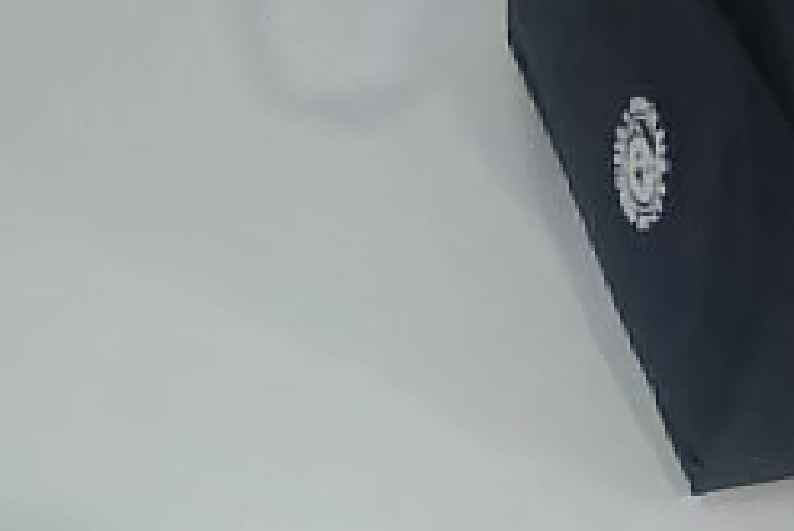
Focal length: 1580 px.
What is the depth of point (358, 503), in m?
0.46
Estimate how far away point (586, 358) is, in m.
0.48
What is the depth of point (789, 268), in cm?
36.6
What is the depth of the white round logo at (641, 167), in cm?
43.1
